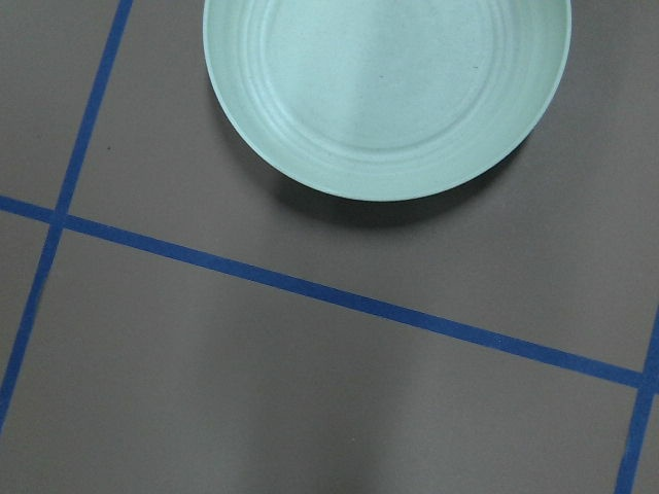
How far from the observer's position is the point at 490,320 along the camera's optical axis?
30.7 cm

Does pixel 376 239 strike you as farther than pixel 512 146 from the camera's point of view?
Yes

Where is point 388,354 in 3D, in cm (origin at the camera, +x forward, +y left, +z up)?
(31.1, -3.9, -7.2)

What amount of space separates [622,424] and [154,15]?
0.417 m

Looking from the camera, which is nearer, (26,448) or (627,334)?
(627,334)

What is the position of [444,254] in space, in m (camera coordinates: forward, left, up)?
(0.312, -0.075, -0.006)

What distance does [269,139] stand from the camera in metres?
0.308

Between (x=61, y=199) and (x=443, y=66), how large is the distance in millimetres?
281

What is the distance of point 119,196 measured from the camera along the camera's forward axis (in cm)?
33.4

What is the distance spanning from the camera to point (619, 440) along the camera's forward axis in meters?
0.295

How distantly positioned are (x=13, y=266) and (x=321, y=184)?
0.229 m

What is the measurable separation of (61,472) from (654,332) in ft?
1.317

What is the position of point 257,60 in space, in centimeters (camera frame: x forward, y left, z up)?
(32.1, 4.9, 12.5)

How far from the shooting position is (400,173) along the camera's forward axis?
30.7 centimetres

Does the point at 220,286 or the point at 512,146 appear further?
the point at 220,286

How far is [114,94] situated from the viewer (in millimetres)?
339

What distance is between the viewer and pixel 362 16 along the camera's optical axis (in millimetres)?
323

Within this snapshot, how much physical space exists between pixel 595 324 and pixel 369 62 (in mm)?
226

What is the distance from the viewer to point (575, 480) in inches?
11.63

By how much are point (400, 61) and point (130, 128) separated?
194mm

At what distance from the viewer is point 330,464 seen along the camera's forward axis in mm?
309
